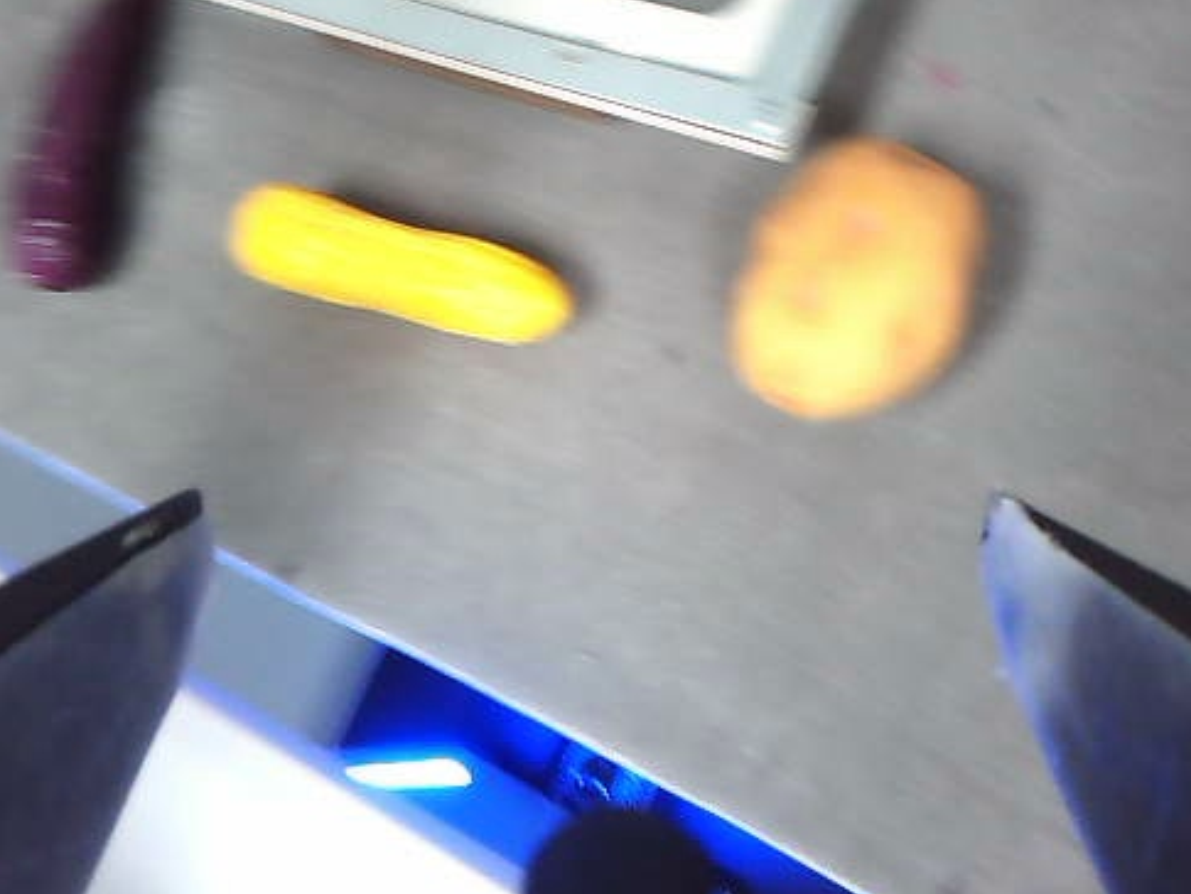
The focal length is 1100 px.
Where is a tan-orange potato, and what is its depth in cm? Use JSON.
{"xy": [863, 266], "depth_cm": 31.1}
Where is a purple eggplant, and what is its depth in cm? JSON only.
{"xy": [72, 168], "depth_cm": 44.8}
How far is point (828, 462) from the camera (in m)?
0.358
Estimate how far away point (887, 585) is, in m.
0.343
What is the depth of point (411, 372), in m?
0.413
